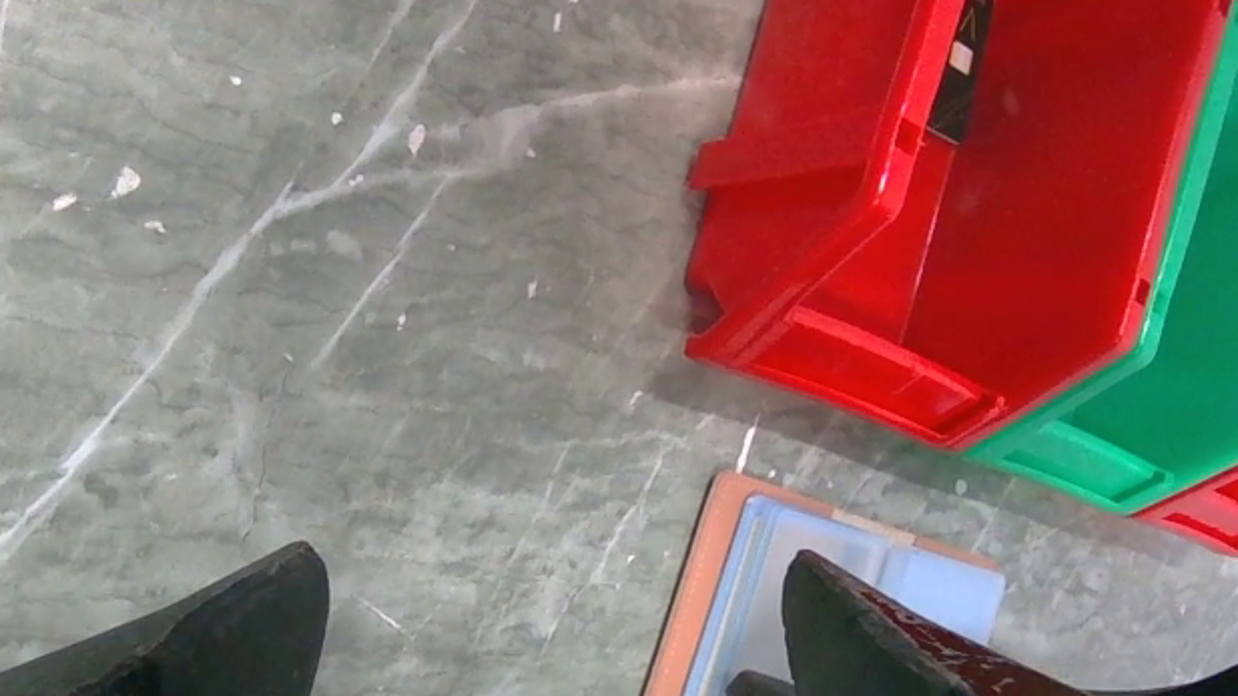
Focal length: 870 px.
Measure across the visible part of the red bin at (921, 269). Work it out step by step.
Actual size ≈ 13.1 cm
Edges: (734, 110), (1165, 231)
Apparent size = √((1165 − 734)² + (231 − 110)²) = 448 px
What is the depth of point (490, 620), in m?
0.249
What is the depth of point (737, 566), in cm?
28.2
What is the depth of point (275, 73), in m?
0.197
